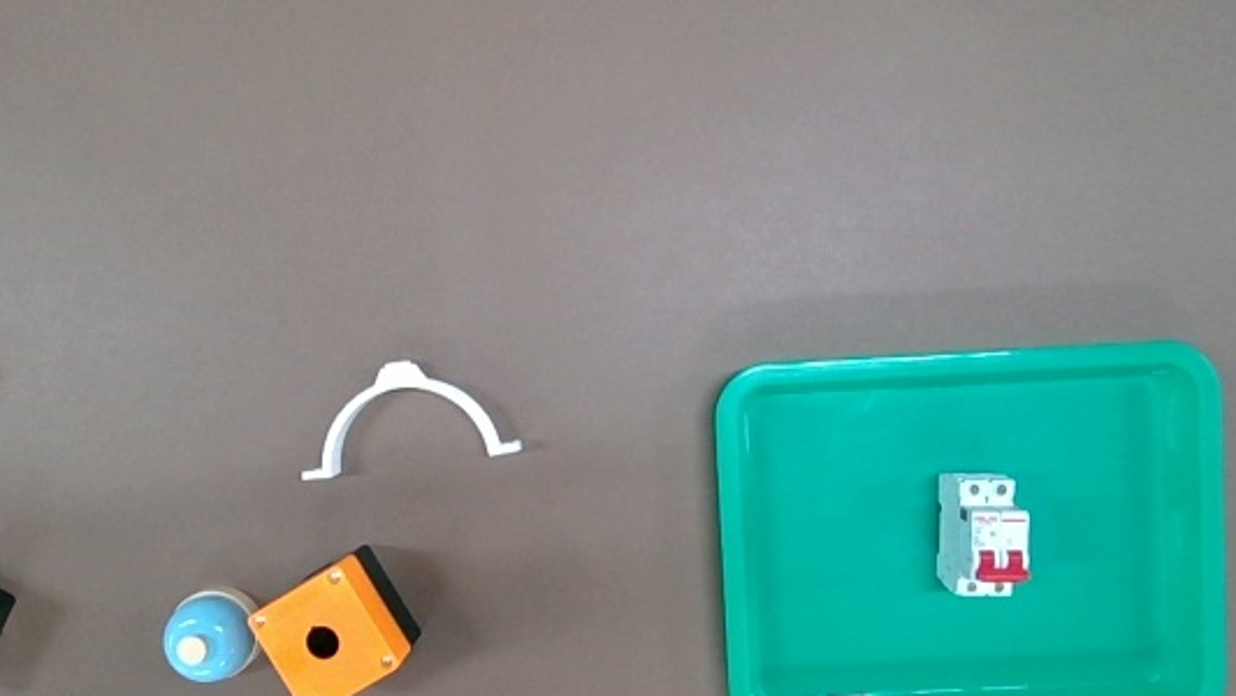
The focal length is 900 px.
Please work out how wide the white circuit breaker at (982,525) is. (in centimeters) 6 cm
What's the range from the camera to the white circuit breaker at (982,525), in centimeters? 55 cm
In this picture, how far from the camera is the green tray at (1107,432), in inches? 24 in
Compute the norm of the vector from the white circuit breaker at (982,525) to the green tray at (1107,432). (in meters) 0.13 m
